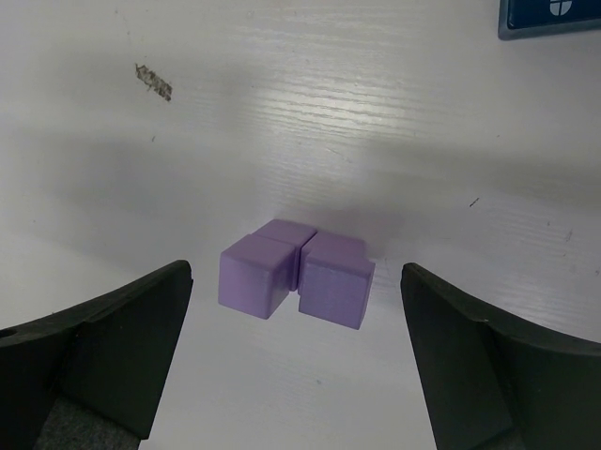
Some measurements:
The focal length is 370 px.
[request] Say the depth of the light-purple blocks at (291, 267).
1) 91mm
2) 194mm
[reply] 2)
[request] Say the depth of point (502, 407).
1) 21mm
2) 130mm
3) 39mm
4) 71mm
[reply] 4)
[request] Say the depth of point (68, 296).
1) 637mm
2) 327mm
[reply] 2)
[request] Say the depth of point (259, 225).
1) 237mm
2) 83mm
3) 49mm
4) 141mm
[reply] 1)
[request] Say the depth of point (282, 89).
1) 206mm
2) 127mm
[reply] 1)
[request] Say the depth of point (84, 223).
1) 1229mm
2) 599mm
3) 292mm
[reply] 3)
